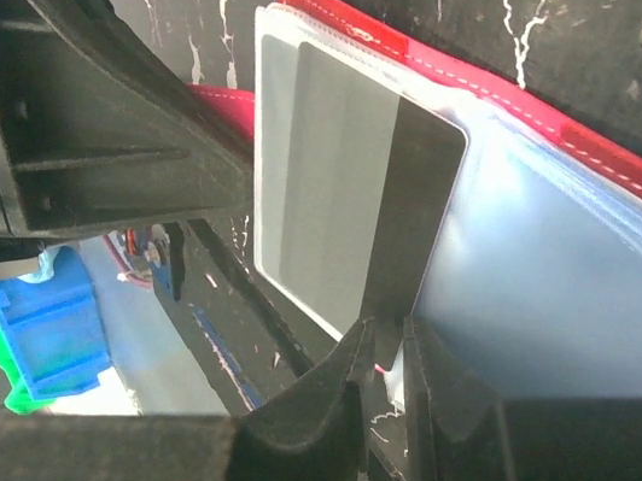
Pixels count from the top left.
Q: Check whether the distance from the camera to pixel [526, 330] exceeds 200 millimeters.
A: No
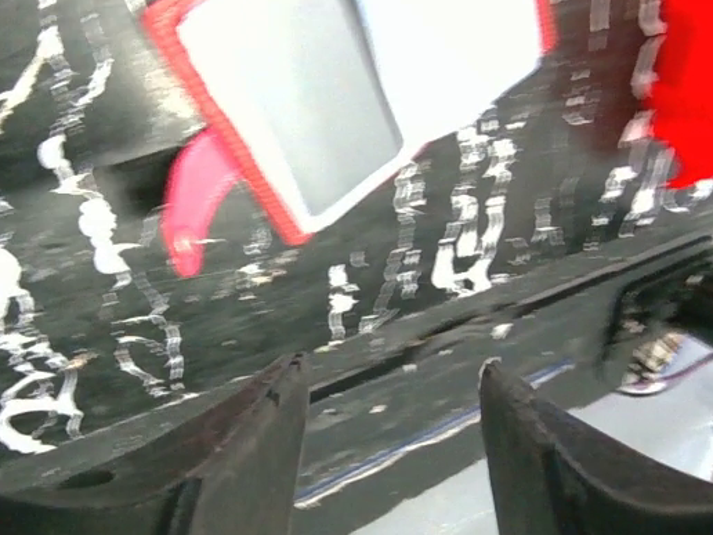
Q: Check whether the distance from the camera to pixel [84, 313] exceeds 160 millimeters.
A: Yes
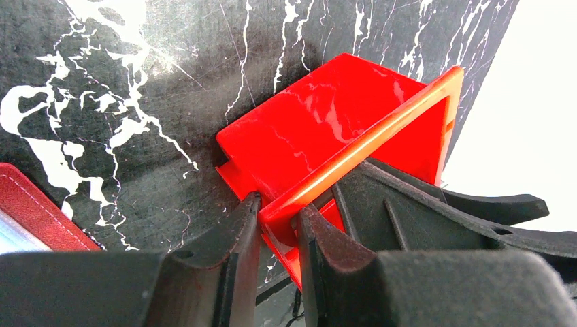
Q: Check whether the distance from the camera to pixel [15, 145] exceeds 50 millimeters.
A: Yes
